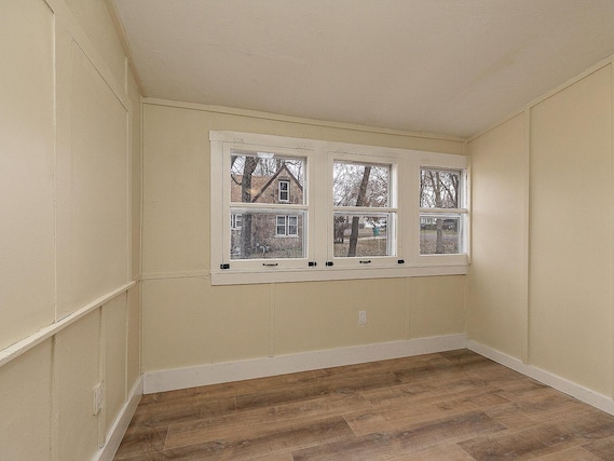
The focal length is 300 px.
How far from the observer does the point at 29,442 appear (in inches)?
39.5

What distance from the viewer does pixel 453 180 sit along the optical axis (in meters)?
3.35

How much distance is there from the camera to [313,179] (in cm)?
281

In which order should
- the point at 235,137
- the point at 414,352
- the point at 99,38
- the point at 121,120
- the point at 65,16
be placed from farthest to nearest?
the point at 414,352, the point at 235,137, the point at 121,120, the point at 99,38, the point at 65,16

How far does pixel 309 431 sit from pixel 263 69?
2.44m

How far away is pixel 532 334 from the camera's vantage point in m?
2.59

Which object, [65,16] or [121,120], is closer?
[65,16]

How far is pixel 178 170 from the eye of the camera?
8.19ft

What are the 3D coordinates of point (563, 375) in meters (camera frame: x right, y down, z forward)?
(2.09, 1.17, 2.34)

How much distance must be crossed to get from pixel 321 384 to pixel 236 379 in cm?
72

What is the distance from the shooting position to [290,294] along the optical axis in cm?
277

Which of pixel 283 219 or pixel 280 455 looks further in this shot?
pixel 283 219

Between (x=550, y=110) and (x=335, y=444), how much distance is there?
9.99 feet

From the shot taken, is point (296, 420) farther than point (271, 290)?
No

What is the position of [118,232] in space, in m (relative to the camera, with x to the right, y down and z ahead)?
(-1.13, 0.01, 1.87)

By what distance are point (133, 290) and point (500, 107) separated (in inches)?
136

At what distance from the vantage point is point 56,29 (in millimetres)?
1114

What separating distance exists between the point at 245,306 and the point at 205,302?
0.33 m

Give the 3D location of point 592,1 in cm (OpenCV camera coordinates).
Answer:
(161, -128, 161)

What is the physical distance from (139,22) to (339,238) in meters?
2.15

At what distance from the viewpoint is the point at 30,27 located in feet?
3.22

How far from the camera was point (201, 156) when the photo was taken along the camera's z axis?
254cm

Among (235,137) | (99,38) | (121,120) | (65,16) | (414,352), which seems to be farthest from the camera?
(414,352)
